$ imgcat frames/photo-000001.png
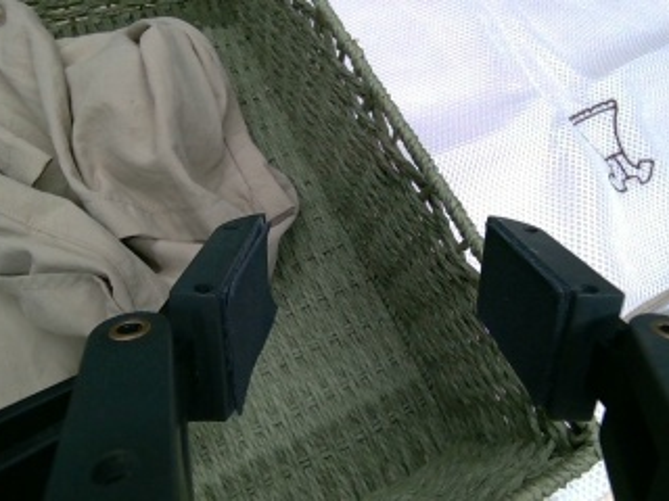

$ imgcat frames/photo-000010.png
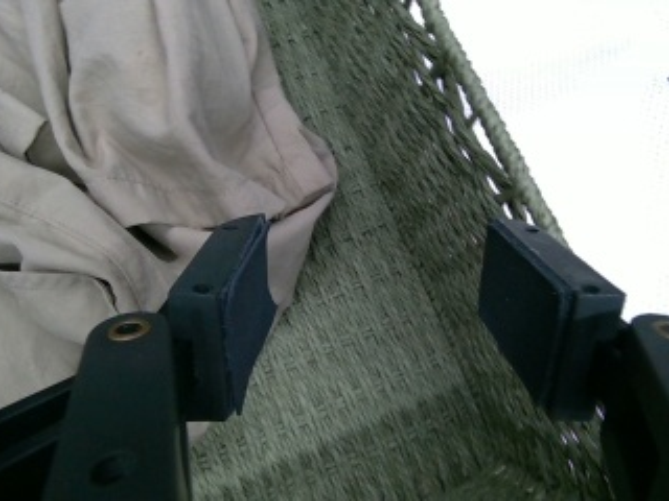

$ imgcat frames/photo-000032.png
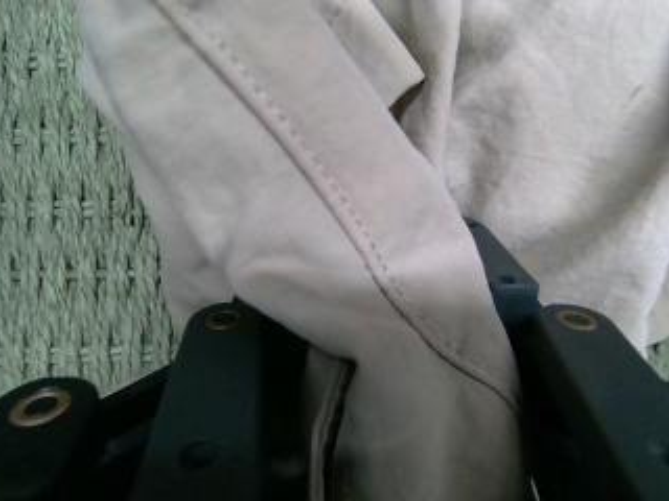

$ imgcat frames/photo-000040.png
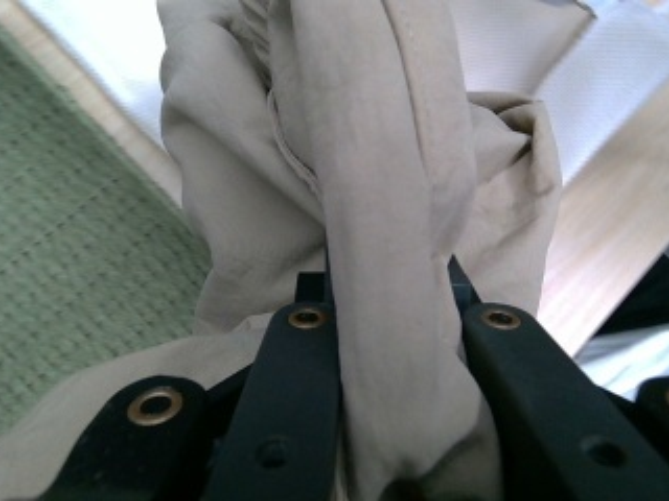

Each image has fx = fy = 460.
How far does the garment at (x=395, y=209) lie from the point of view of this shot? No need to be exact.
0.07m.
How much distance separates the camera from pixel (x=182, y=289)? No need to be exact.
0.34m.
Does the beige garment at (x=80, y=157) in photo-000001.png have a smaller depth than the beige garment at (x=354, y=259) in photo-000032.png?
Nope.
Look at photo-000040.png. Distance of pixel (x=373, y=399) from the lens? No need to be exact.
0.07m.
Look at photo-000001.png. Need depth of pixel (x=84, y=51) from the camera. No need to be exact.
0.24m.
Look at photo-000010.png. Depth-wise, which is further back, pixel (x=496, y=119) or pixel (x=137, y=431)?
Pixel (x=496, y=119).
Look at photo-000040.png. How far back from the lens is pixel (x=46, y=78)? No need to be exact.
0.37m.
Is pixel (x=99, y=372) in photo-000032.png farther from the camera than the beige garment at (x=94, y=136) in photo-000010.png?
Nope.
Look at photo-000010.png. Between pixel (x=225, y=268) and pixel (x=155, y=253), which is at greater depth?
Pixel (x=155, y=253).
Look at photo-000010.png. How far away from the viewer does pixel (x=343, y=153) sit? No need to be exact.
0.26m.
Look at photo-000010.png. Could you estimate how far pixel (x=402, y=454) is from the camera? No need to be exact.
0.22m.
